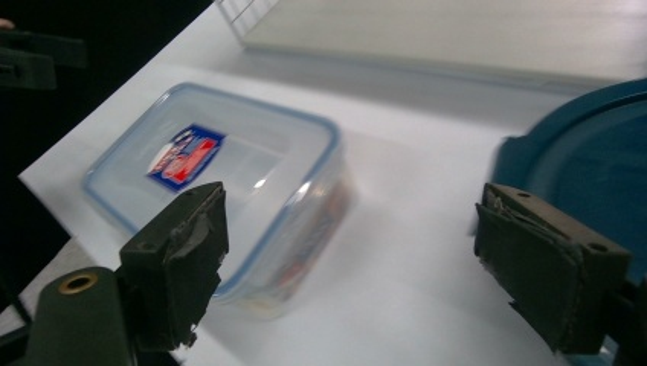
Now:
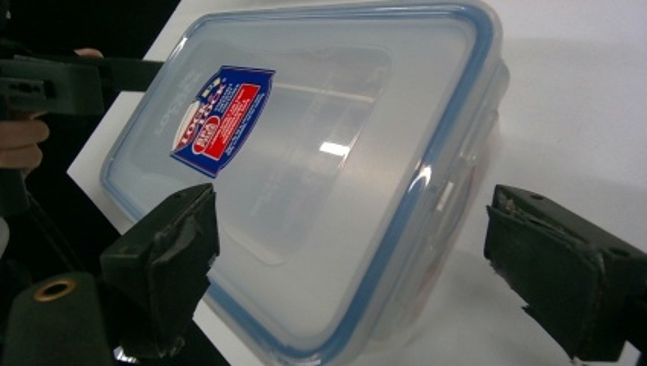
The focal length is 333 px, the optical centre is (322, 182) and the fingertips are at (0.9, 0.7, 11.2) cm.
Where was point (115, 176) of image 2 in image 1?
[95, 184]
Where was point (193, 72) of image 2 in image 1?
[170, 122]
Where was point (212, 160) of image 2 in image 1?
[176, 183]
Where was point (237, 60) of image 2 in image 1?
[204, 121]
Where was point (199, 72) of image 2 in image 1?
[175, 123]
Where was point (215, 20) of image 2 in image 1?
[192, 89]
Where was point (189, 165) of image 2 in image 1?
[159, 184]
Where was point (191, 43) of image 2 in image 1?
[172, 99]
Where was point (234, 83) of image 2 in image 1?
[200, 136]
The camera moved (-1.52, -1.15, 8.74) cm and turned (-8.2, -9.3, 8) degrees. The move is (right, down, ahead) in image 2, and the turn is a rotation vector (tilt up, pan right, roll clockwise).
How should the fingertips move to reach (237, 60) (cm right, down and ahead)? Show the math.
In image 1: (204, 121)
Lens distortion: small
Corrected for the turn = (204, 121) rotated by (8.2, 9.3, -8) degrees = (249, 88)
Shift in y = 88 - 60 = 28 px
Pixels from centre = 88 - 182 = -94 px
Depth = (focal length · move down - pixels from centre · move ahead) / shift = (333 · (-1.15) - (-94) · 8.74) / 28 = (-382.95 - (-821.56)) / 28 = 438.61 / 28 = 15.7 cm
Right of the camera = (x - centre x) · depth / focal length = (237 - 322) · 15.7 / 333 = -4.0 cm
Down from the camera = (y - centre y) · depth / focal length = (60 - 182) · 15.7 / 333 = -5.8 cm
Offset = (right, down, depth) - fingertips = (-4.0, -5.8, 15.7) - (0.9, 0.7, 11.2) = (-4.9, -6.5, 4.5) cm
Between the fingers? no
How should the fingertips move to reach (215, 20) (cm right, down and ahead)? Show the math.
In image 1: (192, 89)
Lens distortion: small
Corrected for the turn = (192, 89) rotated by (8.2, 9.3, -8) degrees = (232, 57)
Shift in y = 57 - 20 = 37 px
Pixels from centre = 57 - 182 = -125 px
Depth = (focal length · move down - pixels from centre · move ahead) / shift = (333 · (-1.15) - (-125) · 8.74) / 37 = (-382.95 - (-1092.5)) / 37 = 709.55 / 37 = 19.2 cm
Right of the camera = (x - centre x) · depth / focal length = (215 - 322) · 19.2 / 333 = -6.2 cm
Down from the camera = (y - centre y) · depth / focal length = (20 - 182) · 19.2 / 333 = -9.3 cm
Offset = (right, down, depth) - fingertips = (-6.2, -9.3, 19.2) - (0.9, 0.7, 11.2) = (-7.1, -10.0, 8.0) cm
Between the fingers? no
